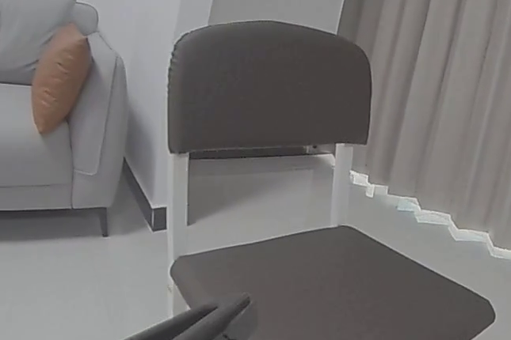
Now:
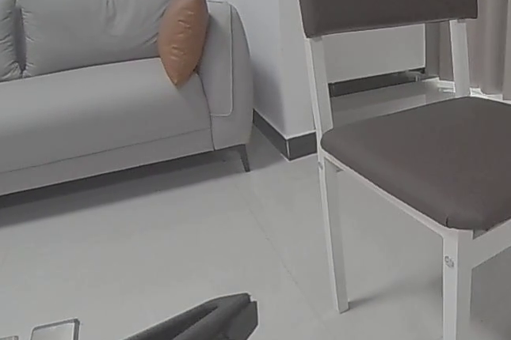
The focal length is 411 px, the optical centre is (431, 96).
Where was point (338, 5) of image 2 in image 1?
[209, 121]
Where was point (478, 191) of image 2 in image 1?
out of view
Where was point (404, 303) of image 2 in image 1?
out of view
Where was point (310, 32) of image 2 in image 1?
[173, 147]
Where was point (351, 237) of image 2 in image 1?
hidden
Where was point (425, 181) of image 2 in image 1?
out of view
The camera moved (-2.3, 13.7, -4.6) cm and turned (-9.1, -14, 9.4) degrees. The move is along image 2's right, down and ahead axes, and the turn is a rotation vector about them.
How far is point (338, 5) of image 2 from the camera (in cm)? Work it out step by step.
In image 1: (209, 121)
Lens distortion: too large to triangulate
Depth by eye ≈ 65.8 cm
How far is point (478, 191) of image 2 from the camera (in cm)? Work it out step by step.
In image 1: out of view, so can't triangulate
Depth by eye ≈ 46.3 cm
